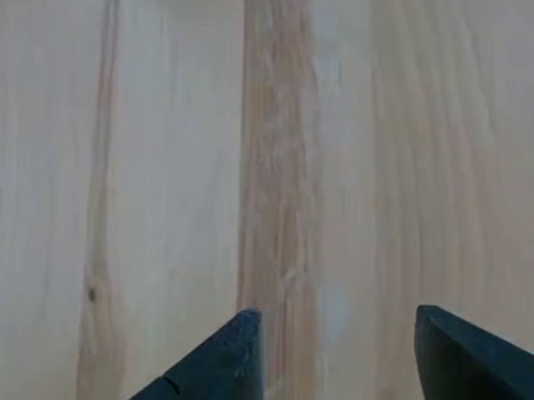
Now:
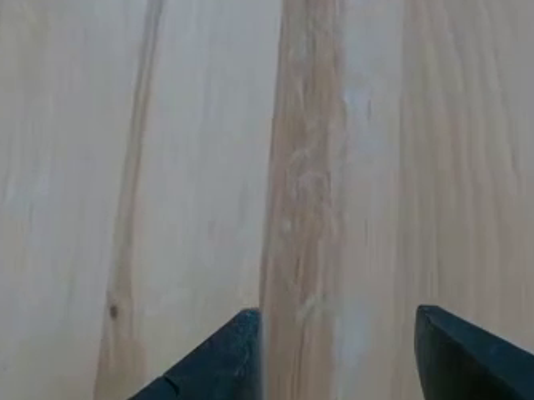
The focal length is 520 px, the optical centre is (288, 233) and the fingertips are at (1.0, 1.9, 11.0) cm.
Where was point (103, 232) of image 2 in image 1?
[75, 217]
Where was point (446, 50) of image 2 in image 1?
[416, 8]
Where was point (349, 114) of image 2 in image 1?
[319, 80]
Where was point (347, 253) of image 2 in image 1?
[326, 223]
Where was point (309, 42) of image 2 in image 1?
[274, 10]
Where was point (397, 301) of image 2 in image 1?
[378, 268]
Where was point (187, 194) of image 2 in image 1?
[159, 174]
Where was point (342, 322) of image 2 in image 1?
[325, 294]
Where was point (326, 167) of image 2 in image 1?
[300, 136]
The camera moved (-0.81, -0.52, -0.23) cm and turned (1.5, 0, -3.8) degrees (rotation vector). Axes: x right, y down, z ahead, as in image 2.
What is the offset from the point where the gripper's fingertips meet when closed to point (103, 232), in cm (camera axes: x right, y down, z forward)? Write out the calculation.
Same point in image 1: (75, 217)
Lens distortion: small
With the camera's turn undone = (75, 217) rotated by (-1.5, 0, 3.8) degrees = (76, 217)
Shift in x = 76 − 103 = -27 px
Pixels from centre = 76 − 288 = -212 px
Depth = (focal length × move right − pixels from centre × move ahead) ÷ shift = (520 × (-0.81) − (-212) × (-0.23)) ÷ (-27) = (-421.2 − 48.76) ÷ (-27) = -469.96 ÷ (-27) = 17.4 cm
Right of the camera = (x − centre x) × depth ÷ focal length = (103 − 288) × 17.4 ÷ 520 = -6.2 cm
Down from the camera = (y − centre y) × depth ÷ focal length = (232 − 233) × 17.4 ÷ 520 = 0.0 cm
Offset = (right, down, depth) − fingertips = (-6.2, 0.0, 17.4) − (1.0, 1.9, 11.0) = (-7.2, -1.9, 6.4) cm
Between the fingers? no
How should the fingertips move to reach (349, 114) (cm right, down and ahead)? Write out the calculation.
Same point in image 1: (319, 80)
Lens distortion: small
With the camera's turn undone = (319, 80) rotated by (-1.5, 0, 3.8) degrees = (328, 97)
Shift in x = 328 − 349 = -21 px
Pixels from centre = 328 − 288 = 40 px
Depth = (focal length × move right − pixels from centre × move ahead) ÷ shift = (520 × (-0.81) − 40 × (-0.23)) ÷ (-21) = (-421.2 − (-9.2)) ÷ (-21) = -412 ÷ (-21) = 19.6 cm
Right of the camera = (x − centre x) × depth ÷ focal length = (349 − 288) × 19.6 ÷ 520 = 2.3 cm
Down from the camera = (y − centre y) × depth ÷ focal length = (114 − 233) × 19.6 ÷ 520 = -4.5 cm
Offset = (right, down, depth) − fingertips = (2.3, -4.5, 19.6) − (1.0, 1.9, 11.0) = (1.3, -6.4, 8.6) cm
Between the fingers? no
